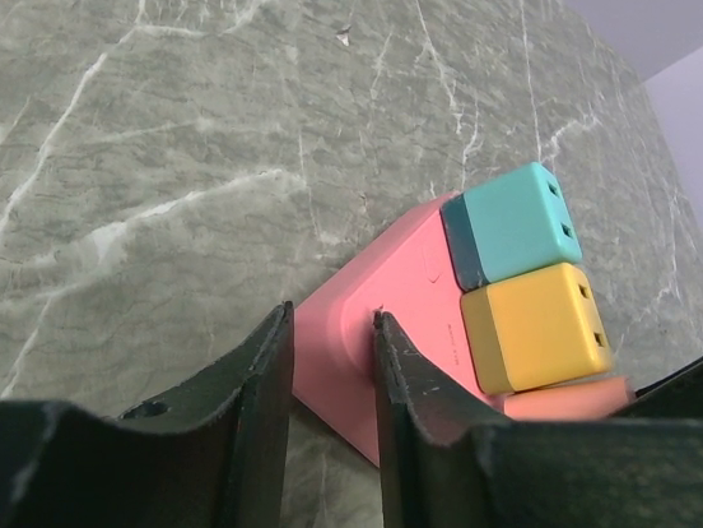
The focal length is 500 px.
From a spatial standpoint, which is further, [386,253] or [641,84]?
[641,84]

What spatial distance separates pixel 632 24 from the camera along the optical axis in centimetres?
66.6

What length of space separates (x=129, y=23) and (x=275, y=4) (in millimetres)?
86

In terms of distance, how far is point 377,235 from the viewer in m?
0.240

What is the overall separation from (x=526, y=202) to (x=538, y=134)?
0.247 m

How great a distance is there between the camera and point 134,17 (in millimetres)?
195

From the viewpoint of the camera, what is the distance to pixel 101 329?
14.8 centimetres

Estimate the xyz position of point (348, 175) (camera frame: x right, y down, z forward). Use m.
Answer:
(-0.001, -0.043, 0.241)

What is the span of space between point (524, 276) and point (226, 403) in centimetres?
14.0

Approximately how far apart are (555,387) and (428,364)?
0.103m

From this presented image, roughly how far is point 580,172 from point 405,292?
333mm

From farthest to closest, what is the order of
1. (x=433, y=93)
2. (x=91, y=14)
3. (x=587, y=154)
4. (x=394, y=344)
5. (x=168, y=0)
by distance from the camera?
(x=587, y=154), (x=433, y=93), (x=168, y=0), (x=91, y=14), (x=394, y=344)

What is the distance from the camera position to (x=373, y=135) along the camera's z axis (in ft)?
0.872

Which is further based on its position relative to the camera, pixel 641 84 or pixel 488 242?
pixel 641 84

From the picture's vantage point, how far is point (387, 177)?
260 mm

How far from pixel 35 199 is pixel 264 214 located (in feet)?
0.261

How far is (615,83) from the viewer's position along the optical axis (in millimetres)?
632

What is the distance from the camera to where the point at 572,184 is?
420mm

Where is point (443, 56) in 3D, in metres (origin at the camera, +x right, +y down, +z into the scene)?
(0.065, -0.146, 0.349)

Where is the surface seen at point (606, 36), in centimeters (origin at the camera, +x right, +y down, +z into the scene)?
(35.6, -31.7, 68.1)

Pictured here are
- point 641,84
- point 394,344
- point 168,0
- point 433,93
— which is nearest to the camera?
point 394,344

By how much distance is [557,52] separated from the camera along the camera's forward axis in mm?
520

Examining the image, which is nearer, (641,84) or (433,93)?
(433,93)
